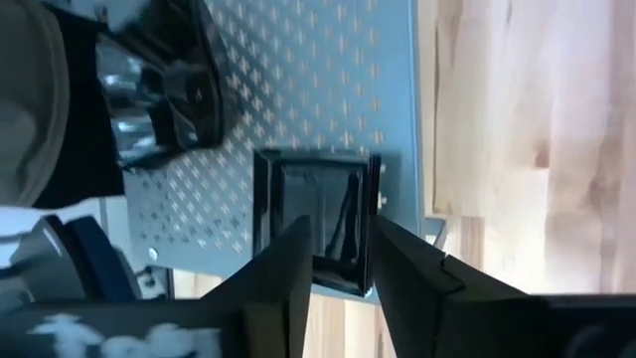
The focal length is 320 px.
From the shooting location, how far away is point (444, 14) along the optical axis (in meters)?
0.277

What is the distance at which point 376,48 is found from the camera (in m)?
0.155

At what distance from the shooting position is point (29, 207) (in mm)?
619

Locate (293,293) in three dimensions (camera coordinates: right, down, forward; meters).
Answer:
(-0.005, 0.024, 0.065)

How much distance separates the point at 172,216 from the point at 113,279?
118.9cm

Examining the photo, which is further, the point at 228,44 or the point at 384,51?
the point at 228,44

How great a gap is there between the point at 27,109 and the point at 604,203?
0.811 m

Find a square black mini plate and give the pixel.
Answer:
[313, 224]

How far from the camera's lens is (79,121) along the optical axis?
0.639 meters

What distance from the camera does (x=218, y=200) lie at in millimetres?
212

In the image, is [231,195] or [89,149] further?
[89,149]

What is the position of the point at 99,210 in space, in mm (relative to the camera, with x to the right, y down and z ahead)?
(-1354, 210, 2003)

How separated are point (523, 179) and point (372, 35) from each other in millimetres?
190

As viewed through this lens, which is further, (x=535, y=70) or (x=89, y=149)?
(x=89, y=149)

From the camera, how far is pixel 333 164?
6.37 inches

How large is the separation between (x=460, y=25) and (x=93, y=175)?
0.722 metres

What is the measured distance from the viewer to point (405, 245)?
82 mm

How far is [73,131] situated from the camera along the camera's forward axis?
2.053 feet
